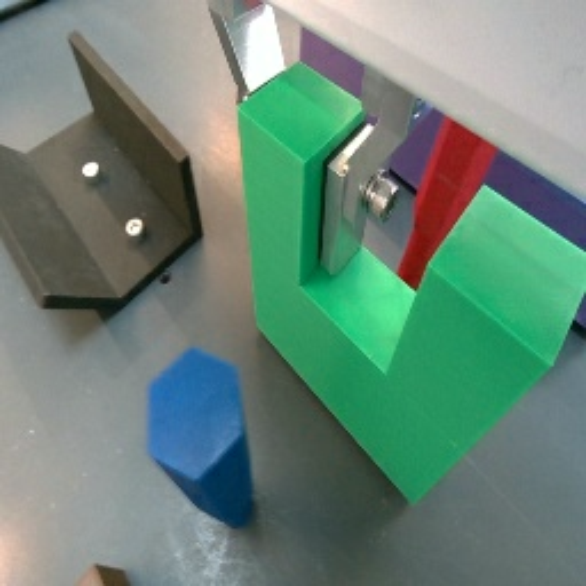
The scene depth at point (x=156, y=536) is 6.1 in.
Measured from the camera, point (x=62, y=561) is 5.9 in away.
Along the camera's viewing axis, point (x=58, y=392) is 7.1 in out.
From where the picture was taken, point (x=365, y=417) is about 6.3 in away.
The nearer to the camera, of point (x=138, y=113) and point (x=431, y=181), is point (x=431, y=181).
Point (x=81, y=152) is at a depth of 9.5 in.
